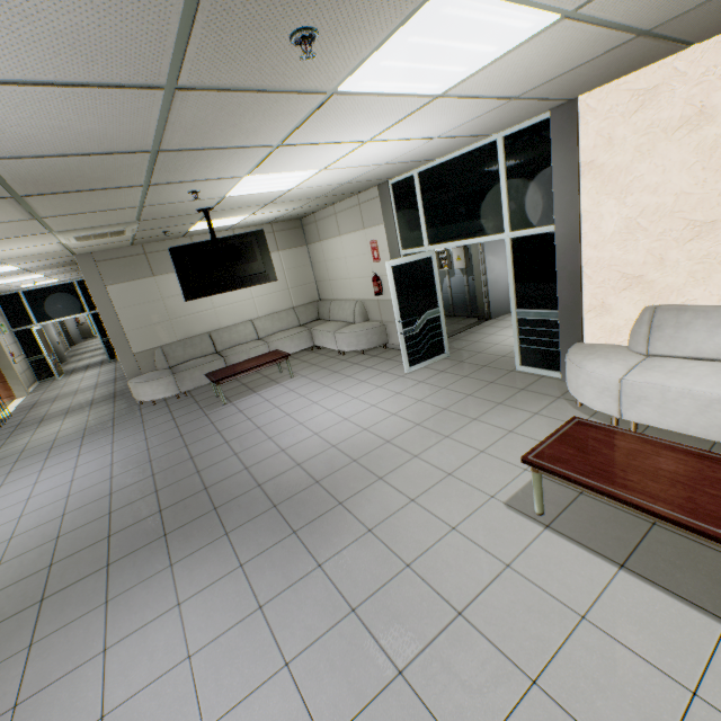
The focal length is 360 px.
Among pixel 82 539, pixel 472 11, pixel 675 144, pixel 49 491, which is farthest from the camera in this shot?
pixel 49 491

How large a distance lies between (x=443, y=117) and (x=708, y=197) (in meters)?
2.50

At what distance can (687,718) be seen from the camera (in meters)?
1.64

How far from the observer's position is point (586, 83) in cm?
338

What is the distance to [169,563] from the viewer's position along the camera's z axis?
3234mm

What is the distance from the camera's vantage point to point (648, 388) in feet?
10.9

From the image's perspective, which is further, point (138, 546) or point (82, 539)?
point (82, 539)

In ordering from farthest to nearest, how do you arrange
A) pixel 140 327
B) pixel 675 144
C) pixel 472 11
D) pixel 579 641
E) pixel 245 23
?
pixel 140 327 → pixel 675 144 → pixel 579 641 → pixel 472 11 → pixel 245 23

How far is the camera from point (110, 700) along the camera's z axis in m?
2.24

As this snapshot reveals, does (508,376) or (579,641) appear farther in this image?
(508,376)

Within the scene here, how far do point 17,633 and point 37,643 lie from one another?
0.30 m

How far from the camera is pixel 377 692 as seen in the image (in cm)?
199

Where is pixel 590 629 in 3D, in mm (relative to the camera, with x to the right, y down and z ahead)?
(1316, 1534, 2059)

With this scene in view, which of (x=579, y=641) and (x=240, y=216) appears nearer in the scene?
(x=579, y=641)

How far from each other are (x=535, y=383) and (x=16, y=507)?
7223 millimetres

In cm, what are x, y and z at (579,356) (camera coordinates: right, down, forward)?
(249, -4, 409)

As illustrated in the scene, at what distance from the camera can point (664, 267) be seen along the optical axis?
12.0 ft

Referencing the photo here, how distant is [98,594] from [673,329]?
5823mm

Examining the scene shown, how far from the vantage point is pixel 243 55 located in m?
1.75

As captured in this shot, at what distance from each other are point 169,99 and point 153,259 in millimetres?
6850

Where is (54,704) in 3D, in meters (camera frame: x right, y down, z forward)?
(-1.94, 2.18, 2.28)

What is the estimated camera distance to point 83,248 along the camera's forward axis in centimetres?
657

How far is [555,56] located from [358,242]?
548cm
